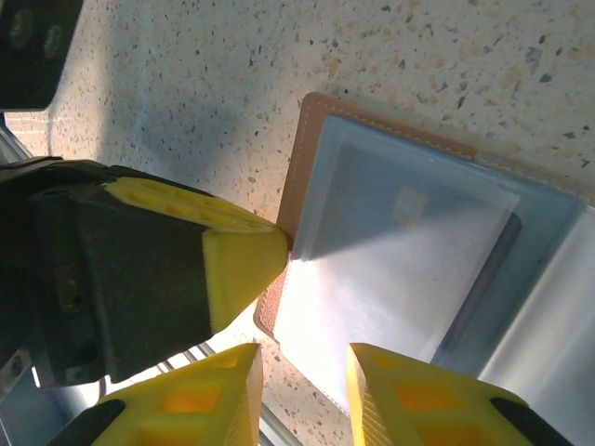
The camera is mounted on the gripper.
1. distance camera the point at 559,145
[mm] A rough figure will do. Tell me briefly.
Estimated at 85 mm.
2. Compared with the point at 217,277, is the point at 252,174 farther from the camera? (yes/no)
yes
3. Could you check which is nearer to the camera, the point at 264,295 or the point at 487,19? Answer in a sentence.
The point at 487,19 is the nearer one.
